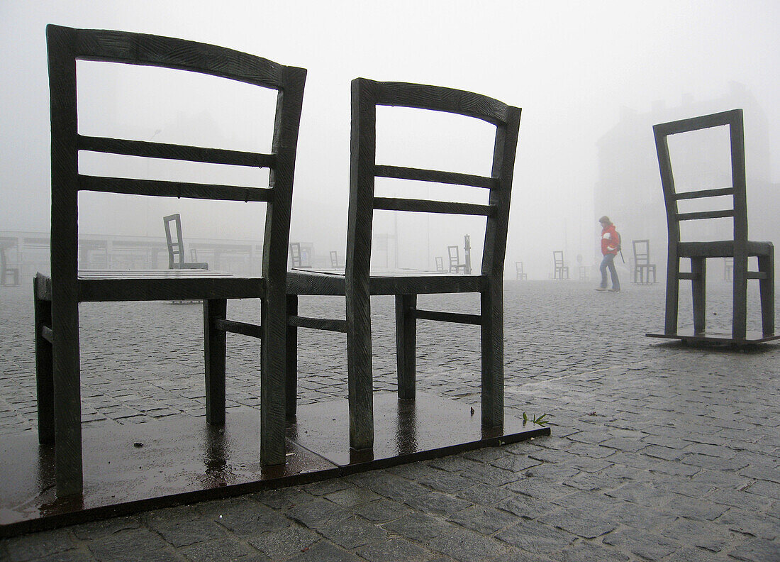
Question: Depth to the chair backrest at pixel (174, 60), please. Use m.
Answer: The chair backrest at pixel (174, 60) has a depth from the camera of 2.48 m.

Question: Tell me the distance between the camera and the metal chair sculpture at pixel (159, 282). Use m.
Answer: The metal chair sculpture at pixel (159, 282) lies at roughly 2.52 m from the camera.

Question: what's the real distance the chair leg at pixel (67, 394) to the metal chair sculpture at pixel (159, 282)
Use m.
Answer: A string stretched from the chair leg at pixel (67, 394) to the metal chair sculpture at pixel (159, 282) would measure 0.40 m.

Question: Say the depth of the chair leg at pixel (67, 394). Use m.
Answer: The estimated depth of the chair leg at pixel (67, 394) from the camera is 2.39 m.

